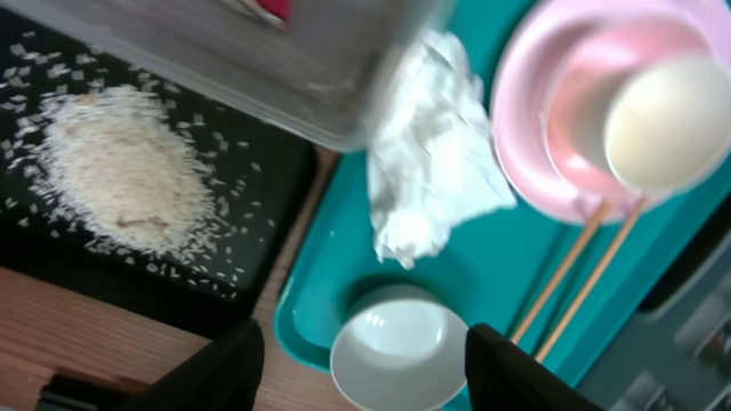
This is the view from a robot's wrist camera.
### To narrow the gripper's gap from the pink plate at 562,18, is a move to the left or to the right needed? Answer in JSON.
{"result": "right"}

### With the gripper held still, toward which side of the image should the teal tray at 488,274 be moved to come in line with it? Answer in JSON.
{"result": "left"}

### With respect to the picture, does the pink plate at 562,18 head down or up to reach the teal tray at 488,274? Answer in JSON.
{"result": "down"}

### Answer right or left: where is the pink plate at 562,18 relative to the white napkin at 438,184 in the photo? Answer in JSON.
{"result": "right"}

